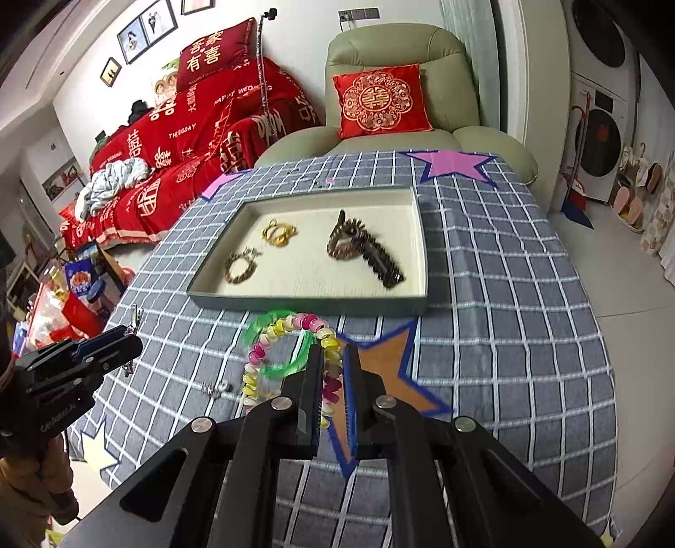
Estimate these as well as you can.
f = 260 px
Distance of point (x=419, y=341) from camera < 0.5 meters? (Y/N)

Y

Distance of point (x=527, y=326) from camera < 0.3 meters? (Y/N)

Y

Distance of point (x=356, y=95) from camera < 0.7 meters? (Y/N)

N

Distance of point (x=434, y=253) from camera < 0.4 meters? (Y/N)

Y

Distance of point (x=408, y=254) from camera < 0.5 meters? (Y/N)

Y

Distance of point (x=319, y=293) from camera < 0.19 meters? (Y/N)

N

